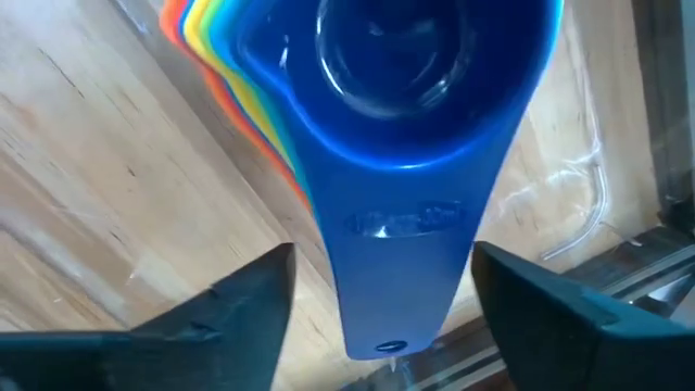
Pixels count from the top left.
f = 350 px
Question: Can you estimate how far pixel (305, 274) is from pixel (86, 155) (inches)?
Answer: 4.2

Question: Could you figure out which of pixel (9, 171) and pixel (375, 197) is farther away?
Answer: pixel (9, 171)

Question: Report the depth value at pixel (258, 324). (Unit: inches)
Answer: 2.9

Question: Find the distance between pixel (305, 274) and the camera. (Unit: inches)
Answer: 7.0

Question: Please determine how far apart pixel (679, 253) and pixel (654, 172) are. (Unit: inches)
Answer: 2.0

